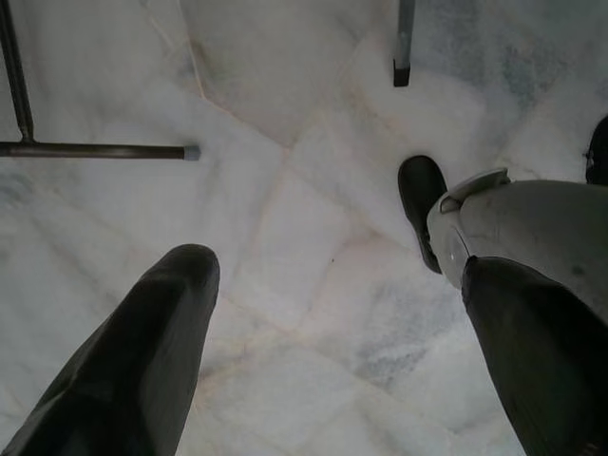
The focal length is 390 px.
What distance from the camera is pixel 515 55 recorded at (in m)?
0.55

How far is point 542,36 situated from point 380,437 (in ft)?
2.36

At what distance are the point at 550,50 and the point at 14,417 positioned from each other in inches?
49.23

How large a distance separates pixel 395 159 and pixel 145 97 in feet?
1.38

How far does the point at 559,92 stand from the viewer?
1.810 feet

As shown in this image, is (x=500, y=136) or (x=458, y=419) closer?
(x=500, y=136)

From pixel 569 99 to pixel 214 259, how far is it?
2.085 feet

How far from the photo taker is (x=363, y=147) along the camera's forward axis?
0.61m

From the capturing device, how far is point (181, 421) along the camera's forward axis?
7.6cm

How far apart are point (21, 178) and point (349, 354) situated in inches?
26.70

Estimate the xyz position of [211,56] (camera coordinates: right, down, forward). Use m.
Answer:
(-0.150, -0.266, 0.607)

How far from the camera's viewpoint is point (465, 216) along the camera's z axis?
0.27 meters

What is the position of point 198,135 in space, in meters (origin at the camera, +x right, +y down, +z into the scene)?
(-0.180, -0.148, 0.637)

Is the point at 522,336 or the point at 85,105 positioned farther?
the point at 85,105

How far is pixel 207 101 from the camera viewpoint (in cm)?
62.3

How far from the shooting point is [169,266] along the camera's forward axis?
8.2cm

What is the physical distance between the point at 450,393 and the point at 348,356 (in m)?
0.19

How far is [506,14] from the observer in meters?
0.54

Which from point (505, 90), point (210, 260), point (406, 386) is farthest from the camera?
point (406, 386)

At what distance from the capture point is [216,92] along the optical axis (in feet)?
2.03

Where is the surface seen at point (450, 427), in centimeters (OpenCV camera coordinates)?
(26.4, 37.2, 69.8)

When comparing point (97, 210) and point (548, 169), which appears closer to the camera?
point (548, 169)

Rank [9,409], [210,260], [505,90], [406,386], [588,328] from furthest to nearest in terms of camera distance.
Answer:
[9,409]
[406,386]
[505,90]
[210,260]
[588,328]
